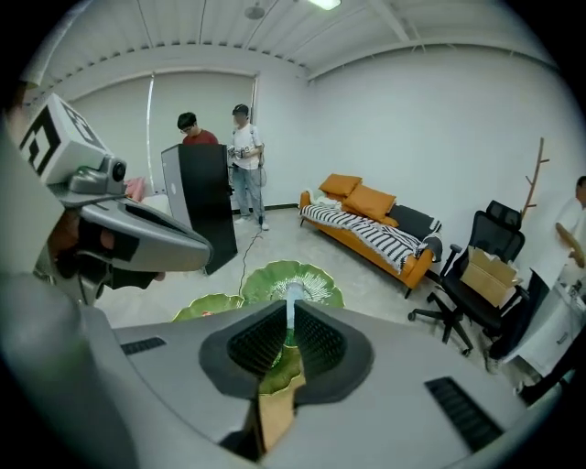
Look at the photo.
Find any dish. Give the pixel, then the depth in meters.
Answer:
column 315, row 280, 0.26 m
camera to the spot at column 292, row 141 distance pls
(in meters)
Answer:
2.42
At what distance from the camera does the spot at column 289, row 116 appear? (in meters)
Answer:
2.17
